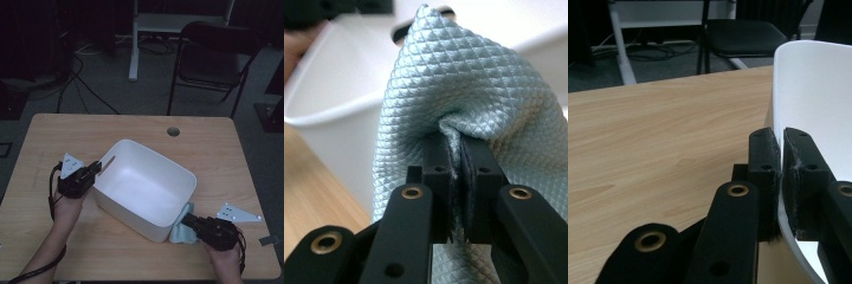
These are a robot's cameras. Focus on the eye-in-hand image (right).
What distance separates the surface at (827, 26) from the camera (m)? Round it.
roughly 1.21 m
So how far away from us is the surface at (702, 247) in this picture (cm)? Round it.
roughly 5 cm
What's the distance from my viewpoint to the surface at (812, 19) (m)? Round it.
roughly 2.14 m
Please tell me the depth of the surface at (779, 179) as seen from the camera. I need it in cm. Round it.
roughly 8 cm
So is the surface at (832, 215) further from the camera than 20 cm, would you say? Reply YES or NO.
NO
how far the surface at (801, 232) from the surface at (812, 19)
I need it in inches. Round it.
roughly 99 in
